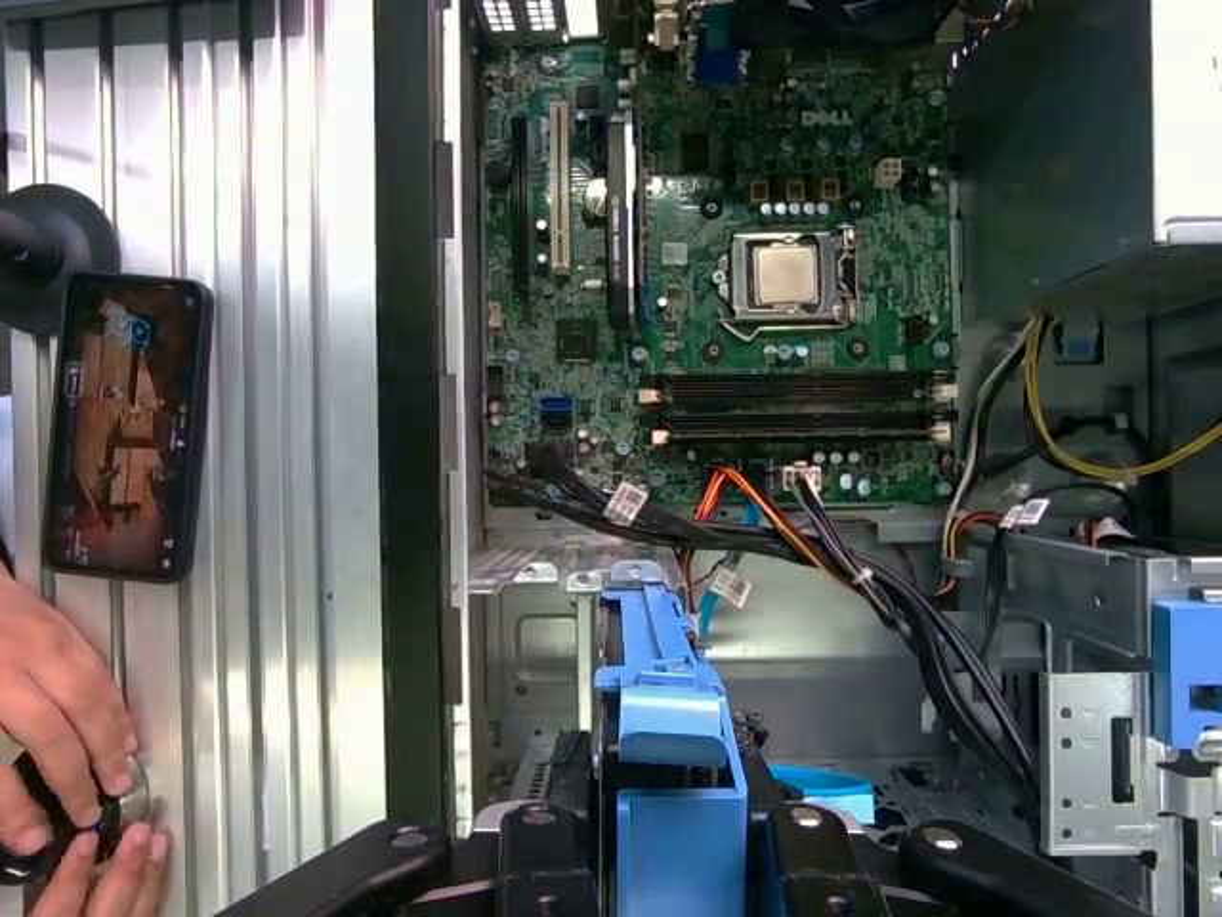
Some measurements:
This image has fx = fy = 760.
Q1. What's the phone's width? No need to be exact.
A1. 8 centimeters

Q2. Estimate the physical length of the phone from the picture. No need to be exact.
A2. 16 centimeters

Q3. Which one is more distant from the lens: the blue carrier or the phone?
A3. the phone

